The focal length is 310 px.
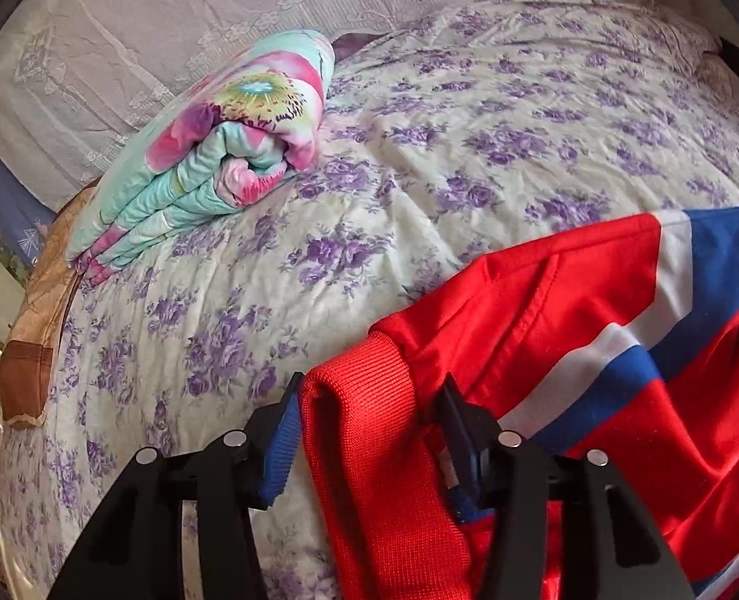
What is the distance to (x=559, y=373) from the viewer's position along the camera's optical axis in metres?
0.098

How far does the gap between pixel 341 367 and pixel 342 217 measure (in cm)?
12.7

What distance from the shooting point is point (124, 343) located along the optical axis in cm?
22.3

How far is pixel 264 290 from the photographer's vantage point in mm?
185

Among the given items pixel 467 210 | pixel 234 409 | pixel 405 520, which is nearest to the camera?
pixel 405 520

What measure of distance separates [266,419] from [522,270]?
0.124 m

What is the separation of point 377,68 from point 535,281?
0.470 metres

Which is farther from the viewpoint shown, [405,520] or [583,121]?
[583,121]

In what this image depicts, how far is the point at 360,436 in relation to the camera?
4.03 inches

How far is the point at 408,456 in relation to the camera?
0.346ft

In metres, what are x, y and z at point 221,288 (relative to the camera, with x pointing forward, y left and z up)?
(0.207, 0.108, 0.009)

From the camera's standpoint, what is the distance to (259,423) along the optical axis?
8.3cm

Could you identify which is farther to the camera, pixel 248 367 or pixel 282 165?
pixel 282 165

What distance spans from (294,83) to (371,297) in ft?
0.797

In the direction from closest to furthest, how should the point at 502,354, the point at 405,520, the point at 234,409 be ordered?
the point at 405,520, the point at 502,354, the point at 234,409

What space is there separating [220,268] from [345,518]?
199 mm

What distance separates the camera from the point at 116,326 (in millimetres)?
242

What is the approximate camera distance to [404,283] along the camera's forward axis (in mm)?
167

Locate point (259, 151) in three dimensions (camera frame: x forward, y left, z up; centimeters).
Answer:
(23.9, 9.7, 13.1)

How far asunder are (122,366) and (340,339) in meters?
0.219

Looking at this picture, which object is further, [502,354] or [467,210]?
[467,210]

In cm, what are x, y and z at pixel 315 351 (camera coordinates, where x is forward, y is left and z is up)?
(15.1, 2.7, -2.6)

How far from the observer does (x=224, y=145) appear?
0.752 ft
